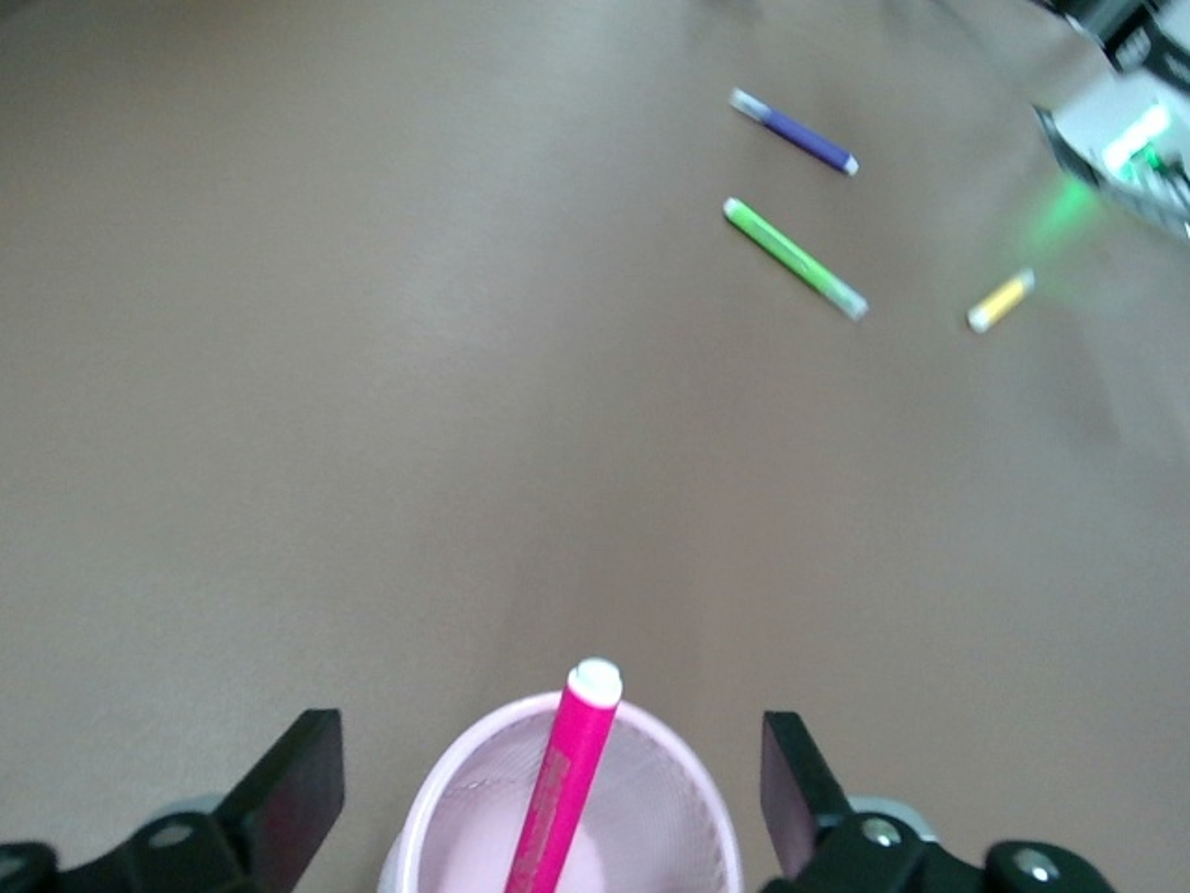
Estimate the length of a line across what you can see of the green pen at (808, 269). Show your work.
Real size ≈ 13.3 cm
Edge pixels: (726, 204), (863, 313)
Apparent size = √((863 - 726)² + (313 - 204)²) = 175 px
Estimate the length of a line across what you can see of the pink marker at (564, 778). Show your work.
Real size ≈ 1.4 cm
Edge pixels: (540, 770), (589, 787)
Apparent size = √((589 - 540)² + (787 - 770)²) = 52 px
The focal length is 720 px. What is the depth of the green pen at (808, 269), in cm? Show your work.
Distance from the camera = focal length × real size / apparent size = 720 × 13.3 / 175 = 54.7 cm
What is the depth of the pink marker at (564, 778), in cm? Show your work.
Distance from the camera = focal length × real size / apparent size = 720 × 1.4 / 52 = 19.4 cm
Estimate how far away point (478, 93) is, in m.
0.561
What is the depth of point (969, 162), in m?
0.815
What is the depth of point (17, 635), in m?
0.249
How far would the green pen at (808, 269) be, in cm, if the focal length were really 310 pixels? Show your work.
Distance from the camera = focal length × real size / apparent size = 310 × 13.3 / 175 = 23.6 cm
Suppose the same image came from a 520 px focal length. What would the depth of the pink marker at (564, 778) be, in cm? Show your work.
Distance from the camera = focal length × real size / apparent size = 520 × 1.4 / 52 = 14.0 cm
